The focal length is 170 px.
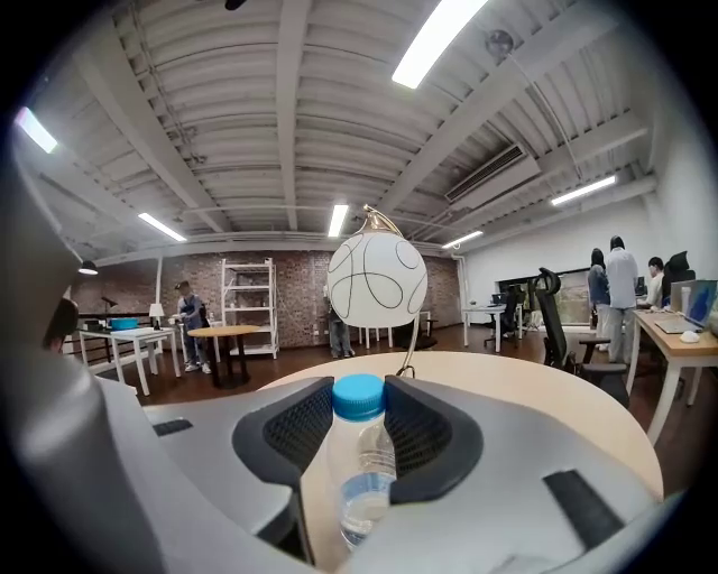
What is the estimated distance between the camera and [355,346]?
12.912ft

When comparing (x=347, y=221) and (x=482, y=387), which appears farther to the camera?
(x=347, y=221)

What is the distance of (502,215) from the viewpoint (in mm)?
3567

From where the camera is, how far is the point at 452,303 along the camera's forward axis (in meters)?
5.535

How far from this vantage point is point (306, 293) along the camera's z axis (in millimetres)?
4038

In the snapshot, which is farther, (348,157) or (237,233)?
(237,233)

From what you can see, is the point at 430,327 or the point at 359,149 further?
the point at 430,327

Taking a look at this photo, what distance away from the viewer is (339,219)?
2.643 m

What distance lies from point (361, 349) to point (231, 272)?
3556mm

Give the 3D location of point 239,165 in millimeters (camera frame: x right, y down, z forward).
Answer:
(-1731, -1799, 1773)

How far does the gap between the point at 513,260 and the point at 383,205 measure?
3988 mm

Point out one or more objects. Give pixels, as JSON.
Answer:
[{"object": "clear water bottle", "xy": [362, 448]}]

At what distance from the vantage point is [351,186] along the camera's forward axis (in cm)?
268.2

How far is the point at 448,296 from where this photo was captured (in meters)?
5.480

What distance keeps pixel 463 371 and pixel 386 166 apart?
2.766 metres

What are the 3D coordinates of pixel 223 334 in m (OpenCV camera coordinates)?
(-1.603, 0.504, 1.633)

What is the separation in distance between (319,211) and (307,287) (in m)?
1.810

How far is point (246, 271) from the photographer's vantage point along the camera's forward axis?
3.498 m
